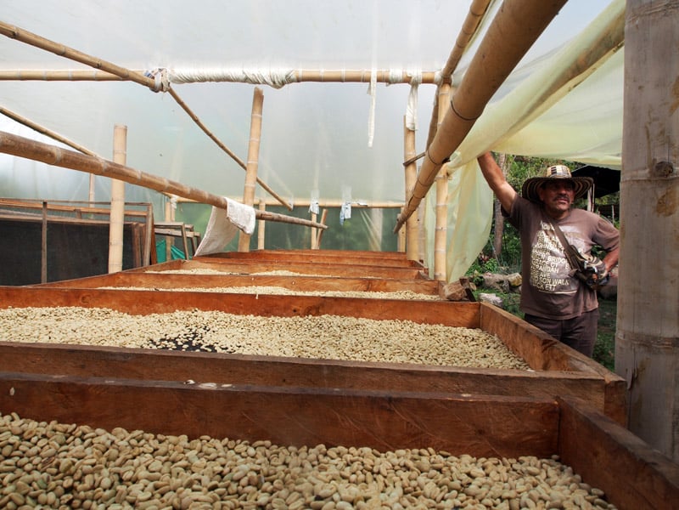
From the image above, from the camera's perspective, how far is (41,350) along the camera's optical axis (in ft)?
4.21

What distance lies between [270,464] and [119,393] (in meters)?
0.42

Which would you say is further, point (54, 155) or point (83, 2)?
point (83, 2)

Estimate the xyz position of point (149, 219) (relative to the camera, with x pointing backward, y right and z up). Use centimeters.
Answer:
(-477, -224, 42)

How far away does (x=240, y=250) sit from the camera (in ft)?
18.7

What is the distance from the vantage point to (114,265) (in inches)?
148

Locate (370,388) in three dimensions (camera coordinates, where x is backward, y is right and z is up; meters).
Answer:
(-1.17, 0.09, -0.39)

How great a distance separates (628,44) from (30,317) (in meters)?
2.70

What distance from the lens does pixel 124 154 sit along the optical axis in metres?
3.63

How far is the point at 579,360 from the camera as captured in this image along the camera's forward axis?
1217 millimetres

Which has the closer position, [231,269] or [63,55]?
[63,55]

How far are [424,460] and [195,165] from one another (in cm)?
952

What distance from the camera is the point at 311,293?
10.1ft

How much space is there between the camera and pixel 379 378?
1166mm

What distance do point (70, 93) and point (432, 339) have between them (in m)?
6.74

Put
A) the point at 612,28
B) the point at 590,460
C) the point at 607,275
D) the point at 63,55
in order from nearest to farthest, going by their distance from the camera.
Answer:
the point at 590,460 → the point at 612,28 → the point at 607,275 → the point at 63,55

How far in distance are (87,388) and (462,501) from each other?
36.1 inches

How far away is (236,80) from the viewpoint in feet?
16.8

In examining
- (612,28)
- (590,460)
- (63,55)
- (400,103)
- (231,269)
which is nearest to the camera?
(590,460)

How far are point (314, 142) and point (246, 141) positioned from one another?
4.71 feet

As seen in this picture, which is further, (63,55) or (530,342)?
(63,55)

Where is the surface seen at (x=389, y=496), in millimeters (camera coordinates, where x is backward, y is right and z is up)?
(-848, 104, -507)

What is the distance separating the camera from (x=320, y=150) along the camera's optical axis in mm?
8727
